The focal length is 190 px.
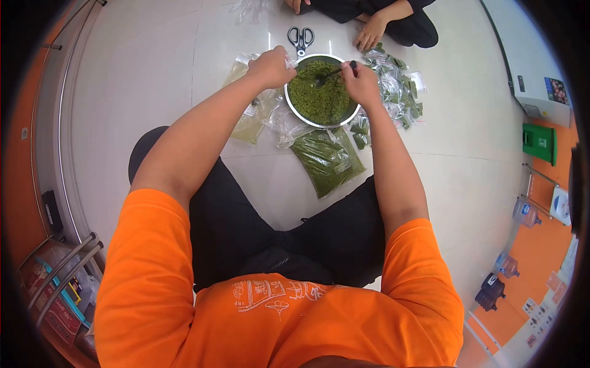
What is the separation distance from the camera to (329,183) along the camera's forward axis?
1.964 feet

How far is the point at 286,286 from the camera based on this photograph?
24.7 centimetres

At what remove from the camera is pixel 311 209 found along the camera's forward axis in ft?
2.143

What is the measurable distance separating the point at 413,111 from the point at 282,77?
551 millimetres

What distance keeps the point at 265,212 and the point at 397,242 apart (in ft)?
1.488

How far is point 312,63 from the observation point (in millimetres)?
481

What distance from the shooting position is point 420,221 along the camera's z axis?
0.274 metres

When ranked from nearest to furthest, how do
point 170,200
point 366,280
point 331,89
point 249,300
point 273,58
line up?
point 170,200 → point 249,300 → point 273,58 → point 366,280 → point 331,89

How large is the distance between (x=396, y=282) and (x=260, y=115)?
541 millimetres

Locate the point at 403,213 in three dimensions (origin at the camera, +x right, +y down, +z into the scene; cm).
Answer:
(19.7, 4.1, 30.4)

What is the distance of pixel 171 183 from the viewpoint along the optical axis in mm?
191

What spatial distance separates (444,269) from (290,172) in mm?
516

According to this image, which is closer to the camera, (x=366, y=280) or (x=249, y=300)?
(x=249, y=300)

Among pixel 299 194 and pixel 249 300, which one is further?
pixel 299 194

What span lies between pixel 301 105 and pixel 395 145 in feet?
1.014

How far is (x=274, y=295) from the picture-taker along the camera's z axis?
0.711 feet

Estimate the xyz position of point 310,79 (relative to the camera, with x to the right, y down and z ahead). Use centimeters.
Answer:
(4.9, -35.7, 53.3)

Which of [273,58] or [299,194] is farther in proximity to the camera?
[299,194]

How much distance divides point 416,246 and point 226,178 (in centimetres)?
36.0

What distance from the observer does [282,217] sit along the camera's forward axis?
2.121ft

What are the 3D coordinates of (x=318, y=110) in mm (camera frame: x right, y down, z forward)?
(71, -241, 530)

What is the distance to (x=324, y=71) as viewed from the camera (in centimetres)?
50.3

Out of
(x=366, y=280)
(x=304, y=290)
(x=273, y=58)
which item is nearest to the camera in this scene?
(x=304, y=290)
